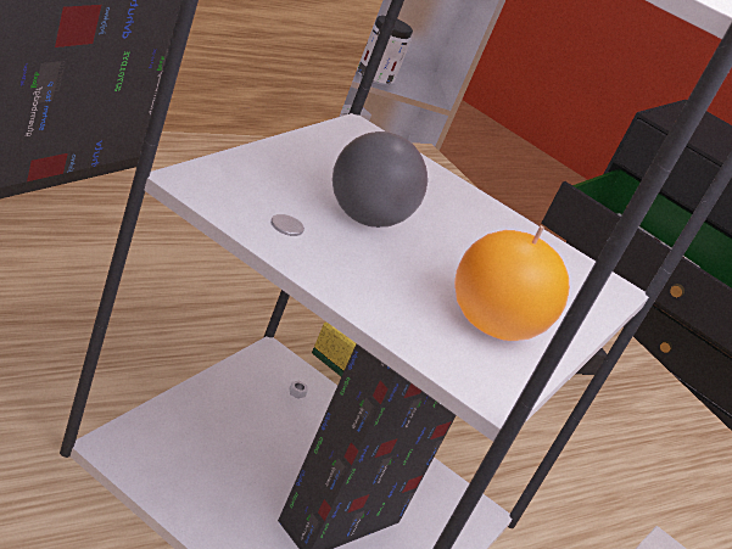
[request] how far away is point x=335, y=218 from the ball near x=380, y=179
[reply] about 4.5 centimetres
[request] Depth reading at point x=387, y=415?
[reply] about 61.7 centimetres
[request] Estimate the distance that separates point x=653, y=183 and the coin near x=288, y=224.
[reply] about 22.8 centimetres
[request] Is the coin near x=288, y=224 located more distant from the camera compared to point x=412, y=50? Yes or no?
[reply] no
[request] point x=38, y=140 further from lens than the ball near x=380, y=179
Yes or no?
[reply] yes
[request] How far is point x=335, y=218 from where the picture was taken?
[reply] about 61.0 centimetres
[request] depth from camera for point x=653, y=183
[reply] about 41.7 centimetres
